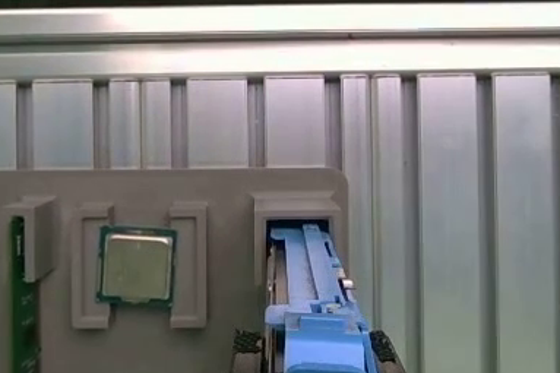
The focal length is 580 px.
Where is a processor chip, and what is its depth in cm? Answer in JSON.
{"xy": [136, 256], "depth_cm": 27.4}
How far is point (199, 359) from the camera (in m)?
0.28
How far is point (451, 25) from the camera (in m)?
0.30
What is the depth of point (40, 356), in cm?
28.4
